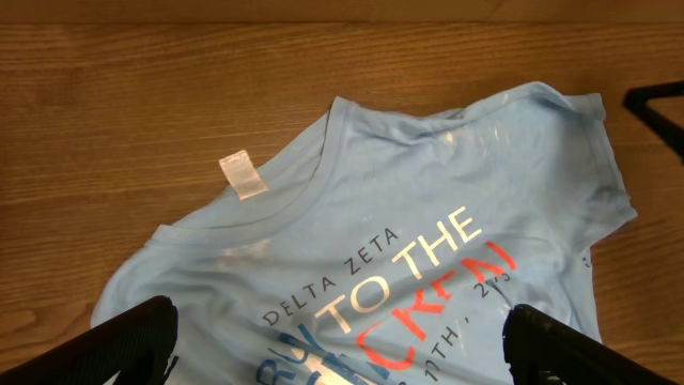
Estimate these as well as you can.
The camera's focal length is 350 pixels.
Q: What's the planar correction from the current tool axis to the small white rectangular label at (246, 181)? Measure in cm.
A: 8.9cm left / 5.9cm down
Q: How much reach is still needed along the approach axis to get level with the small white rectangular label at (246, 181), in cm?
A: 22.3cm
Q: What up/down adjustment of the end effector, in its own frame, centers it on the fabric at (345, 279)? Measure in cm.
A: 13.9cm down
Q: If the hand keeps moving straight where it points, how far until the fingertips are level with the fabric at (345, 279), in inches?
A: 7.1in
